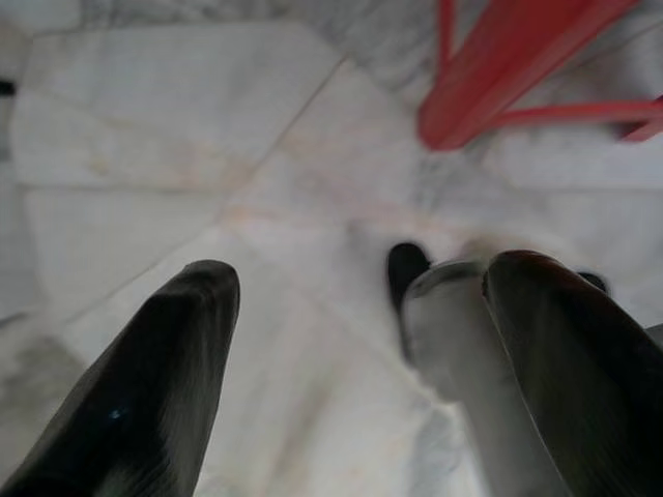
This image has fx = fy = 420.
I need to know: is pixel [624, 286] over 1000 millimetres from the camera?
No.
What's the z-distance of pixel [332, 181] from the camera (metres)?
Roughly 0.637 metres from the viewpoint.
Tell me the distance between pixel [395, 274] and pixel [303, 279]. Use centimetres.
It's about 13.9 centimetres.
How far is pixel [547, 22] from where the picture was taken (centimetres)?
30.6 centimetres from the camera.
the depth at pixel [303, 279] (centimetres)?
It's 64.2 centimetres away.
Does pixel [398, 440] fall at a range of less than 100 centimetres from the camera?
Yes.
